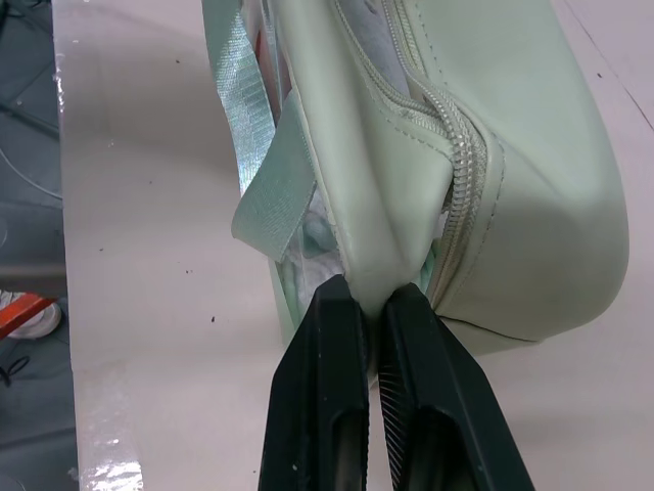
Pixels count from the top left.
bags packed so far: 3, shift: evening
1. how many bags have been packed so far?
3 bags have been packed so far.
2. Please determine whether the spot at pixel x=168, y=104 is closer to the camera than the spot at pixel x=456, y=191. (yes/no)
No
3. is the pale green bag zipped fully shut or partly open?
partly open
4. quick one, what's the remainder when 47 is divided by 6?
The remainder is 5.
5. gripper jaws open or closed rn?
They're closed, pinching some of the material between the tips.
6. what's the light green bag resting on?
a pale pinkish tabletop
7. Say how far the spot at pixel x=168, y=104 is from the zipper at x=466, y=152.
approx 228 mm
